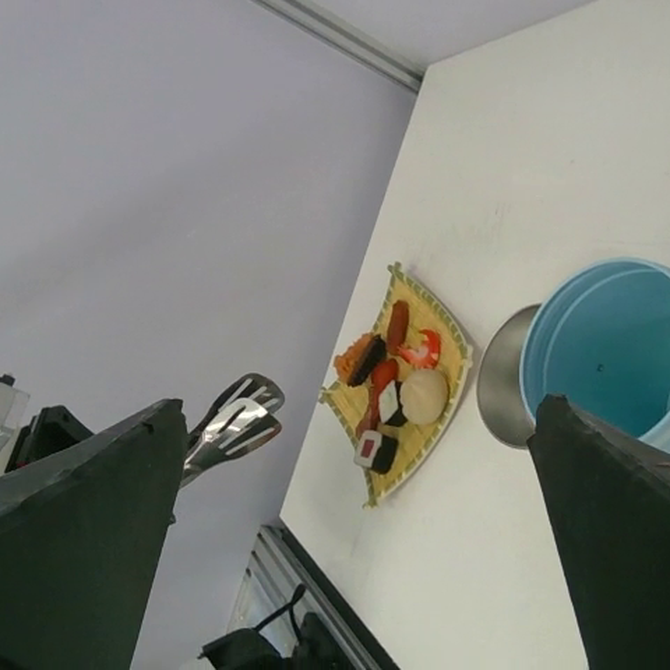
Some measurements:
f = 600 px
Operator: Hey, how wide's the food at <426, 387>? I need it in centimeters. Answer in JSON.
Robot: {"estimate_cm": 5.1}
